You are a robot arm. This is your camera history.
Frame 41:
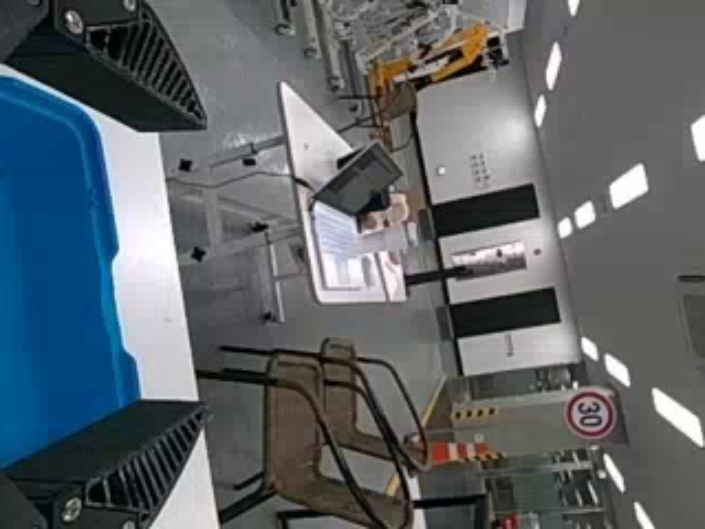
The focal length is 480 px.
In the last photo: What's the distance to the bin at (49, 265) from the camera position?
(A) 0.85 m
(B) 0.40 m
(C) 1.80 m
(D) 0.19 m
B
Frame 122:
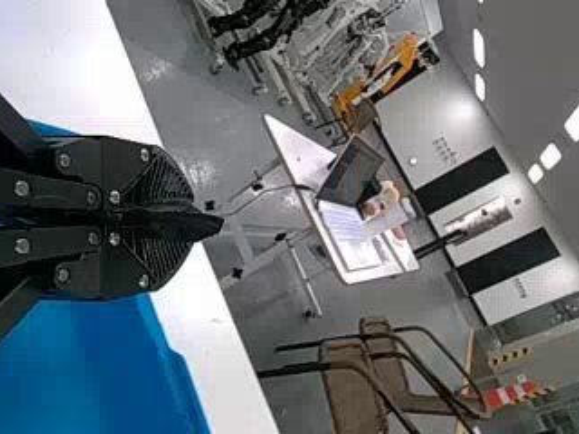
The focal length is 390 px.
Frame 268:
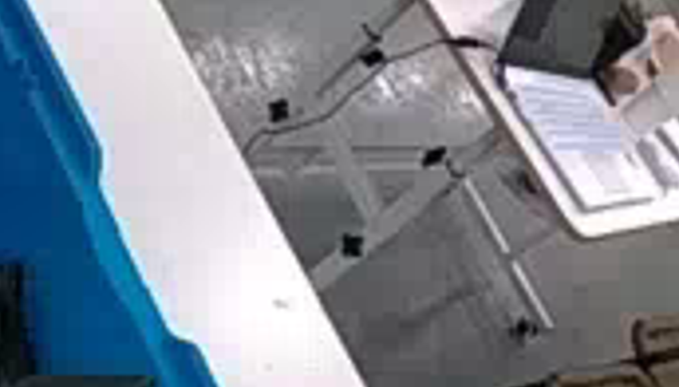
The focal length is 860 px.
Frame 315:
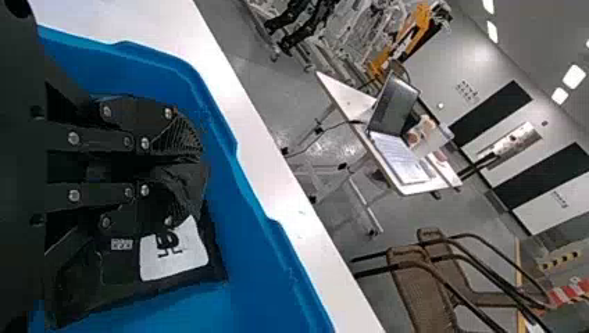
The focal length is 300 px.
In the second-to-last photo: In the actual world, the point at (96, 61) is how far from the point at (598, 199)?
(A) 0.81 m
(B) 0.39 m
A
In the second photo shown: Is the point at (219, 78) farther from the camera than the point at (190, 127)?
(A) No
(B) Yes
B
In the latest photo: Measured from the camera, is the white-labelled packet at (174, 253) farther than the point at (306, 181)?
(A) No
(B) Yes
A
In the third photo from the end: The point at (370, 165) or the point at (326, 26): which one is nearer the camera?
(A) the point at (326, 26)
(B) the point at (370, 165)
B
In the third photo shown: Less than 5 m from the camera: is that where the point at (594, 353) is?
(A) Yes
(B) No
A
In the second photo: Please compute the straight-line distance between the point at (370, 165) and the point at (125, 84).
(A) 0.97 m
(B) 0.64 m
A
